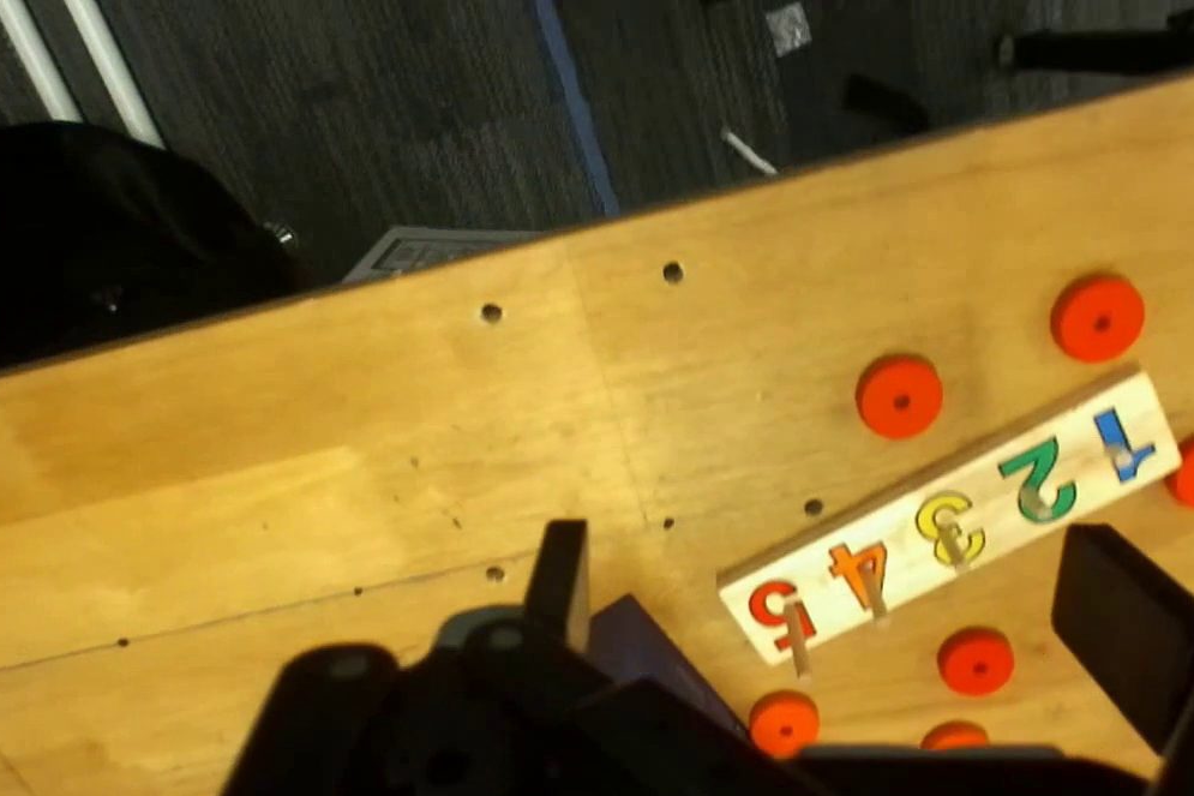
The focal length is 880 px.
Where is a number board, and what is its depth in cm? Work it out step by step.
Pixel: (1072, 458)
Edges: (740, 623), (1163, 413)
Size in the image = sqrt((1163 - 740)**2 + (623 - 413)**2) = 472 px
Real size ~ 21.6 cm
Depth = focal length * real size / size in the image = 880 * 21.6 / 472 = 40.3 cm
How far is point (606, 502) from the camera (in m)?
0.42
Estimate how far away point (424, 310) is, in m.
0.38
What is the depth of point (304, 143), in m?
1.24
